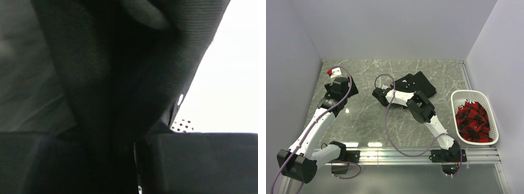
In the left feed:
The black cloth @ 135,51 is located 7.8 centimeters from the end effector's fingertips.
